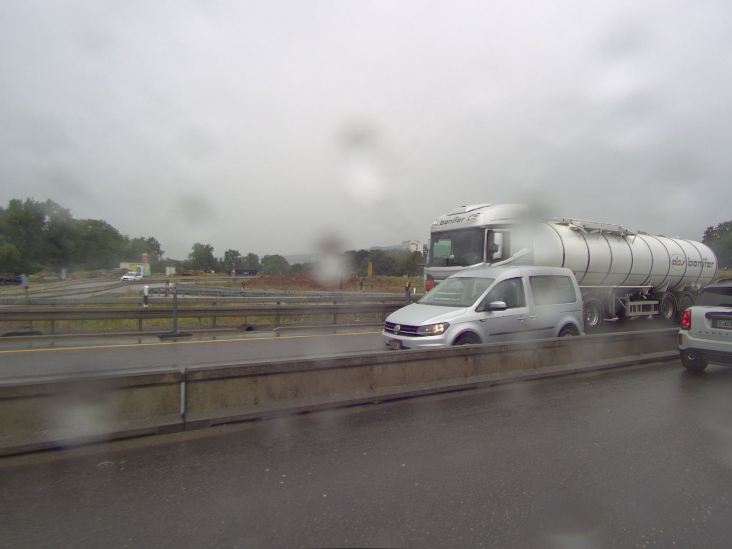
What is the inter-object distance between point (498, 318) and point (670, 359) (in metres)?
2.72

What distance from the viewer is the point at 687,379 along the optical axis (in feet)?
22.8

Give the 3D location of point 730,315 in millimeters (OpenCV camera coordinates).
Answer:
(5338, 585, 6655)

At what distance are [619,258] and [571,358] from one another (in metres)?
9.56

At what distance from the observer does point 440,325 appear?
7.70m

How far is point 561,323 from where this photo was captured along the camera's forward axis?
8.65m

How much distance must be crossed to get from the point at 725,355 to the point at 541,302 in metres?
2.76

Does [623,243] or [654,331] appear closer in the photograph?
[654,331]

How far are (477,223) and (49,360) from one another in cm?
1156

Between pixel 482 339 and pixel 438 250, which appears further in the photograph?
pixel 438 250

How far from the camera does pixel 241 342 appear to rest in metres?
10.1

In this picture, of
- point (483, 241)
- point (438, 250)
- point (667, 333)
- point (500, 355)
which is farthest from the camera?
point (483, 241)

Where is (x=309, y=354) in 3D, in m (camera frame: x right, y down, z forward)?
(-1.82, 2.48, 14.39)

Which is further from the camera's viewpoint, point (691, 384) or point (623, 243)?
point (623, 243)

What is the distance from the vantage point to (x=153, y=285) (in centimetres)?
3564

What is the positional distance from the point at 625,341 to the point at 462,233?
230 inches

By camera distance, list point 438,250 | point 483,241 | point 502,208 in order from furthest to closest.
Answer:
point 483,241, point 438,250, point 502,208

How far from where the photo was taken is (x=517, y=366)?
6.92 meters

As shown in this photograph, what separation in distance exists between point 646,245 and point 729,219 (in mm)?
10904

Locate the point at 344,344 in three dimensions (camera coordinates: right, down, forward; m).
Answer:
(-0.49, 1.54, 10.31)

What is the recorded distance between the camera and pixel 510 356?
6878 mm

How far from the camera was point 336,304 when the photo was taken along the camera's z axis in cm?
1511

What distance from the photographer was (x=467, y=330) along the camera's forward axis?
295 inches
